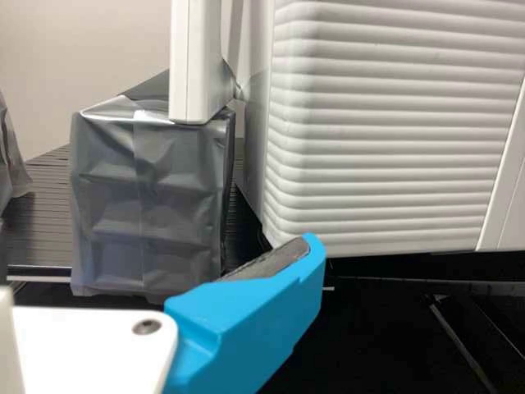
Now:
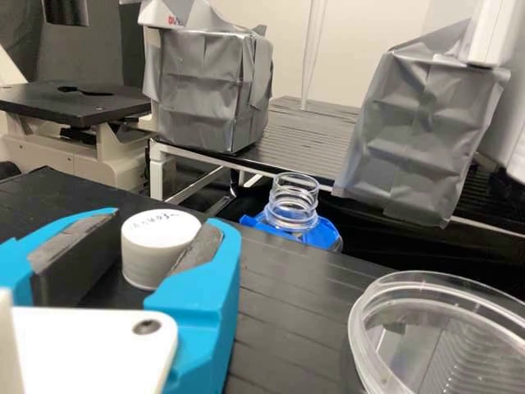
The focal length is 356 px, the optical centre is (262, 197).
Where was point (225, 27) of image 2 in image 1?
out of view
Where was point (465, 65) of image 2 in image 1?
[173, 122]
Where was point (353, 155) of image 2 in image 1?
[82, 245]
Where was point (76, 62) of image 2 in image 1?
out of view
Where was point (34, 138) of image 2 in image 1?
out of view
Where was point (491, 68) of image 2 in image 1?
[202, 124]
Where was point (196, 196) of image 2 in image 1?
out of view
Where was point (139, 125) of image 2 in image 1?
out of view
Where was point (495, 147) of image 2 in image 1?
[254, 200]
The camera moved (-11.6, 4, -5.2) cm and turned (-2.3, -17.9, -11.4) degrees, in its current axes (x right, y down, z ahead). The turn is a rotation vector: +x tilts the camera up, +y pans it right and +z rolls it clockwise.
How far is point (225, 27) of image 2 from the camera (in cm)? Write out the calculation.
Same point in image 1: out of view, so can't triangulate
Estimated depth: about 37.9 cm
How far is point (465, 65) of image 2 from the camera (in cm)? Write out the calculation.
Same point in image 1: (173, 122)
Lens distortion: small
With the camera's turn undone = (173, 122) rotated by (2.3, 17.9, 11.4) degrees = (303, 104)
Parallax in x = 303 - 465 = -162 px
Pixels from centre = 303 - 262 = 41 px
Depth = (focal length * move right - pixels from centre * move ahead) / parallax = (356 * (-11.6) - 41 * (-5.2)) / (-162) = (-4129.6 - (-213.2)) / (-162) = -3916.4 / (-162) = 24.2 cm
